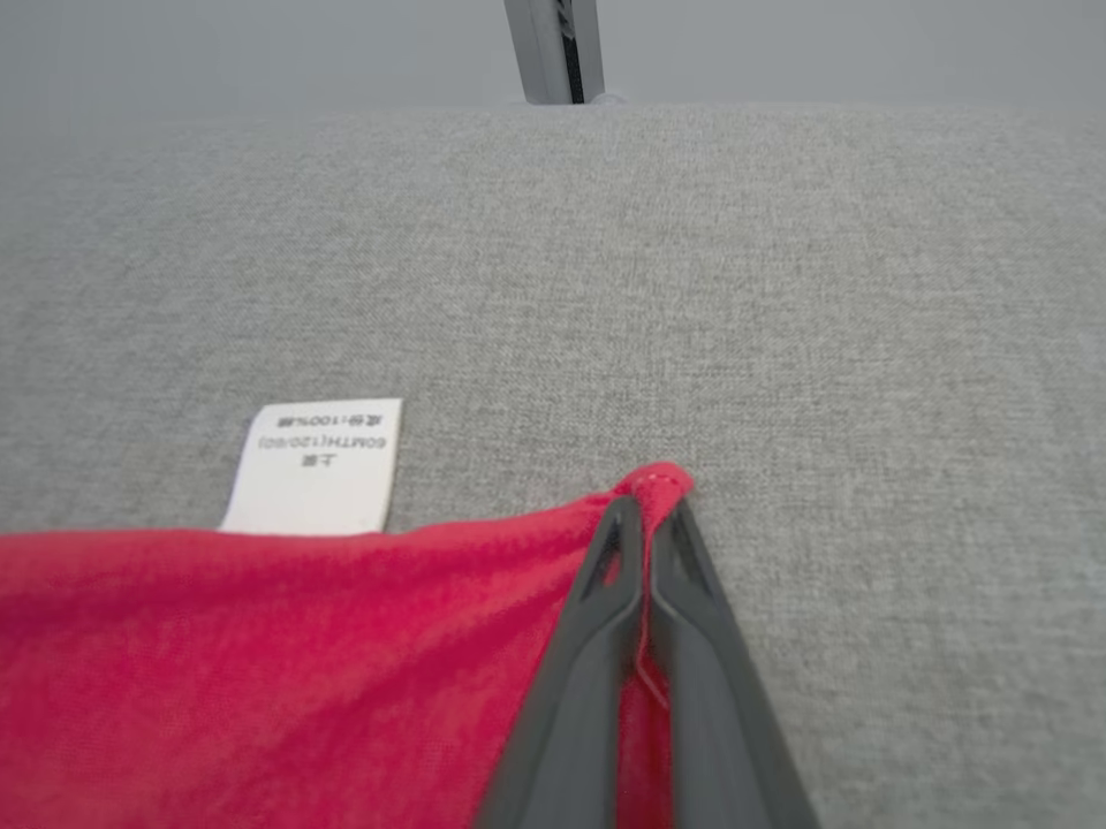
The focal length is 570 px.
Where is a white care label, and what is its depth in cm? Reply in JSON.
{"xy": [312, 485], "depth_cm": 10.0}
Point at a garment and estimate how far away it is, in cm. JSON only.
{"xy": [169, 677], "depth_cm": 8.2}
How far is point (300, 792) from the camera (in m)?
0.073
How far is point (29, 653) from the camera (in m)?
0.083
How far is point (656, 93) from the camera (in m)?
0.456
